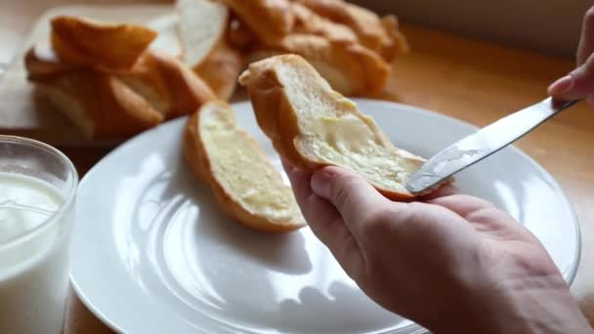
(1) What is the depth value of the butter knife at (483,145) (cm)? Round it. Answer in JSON.
Solution: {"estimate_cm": 56}
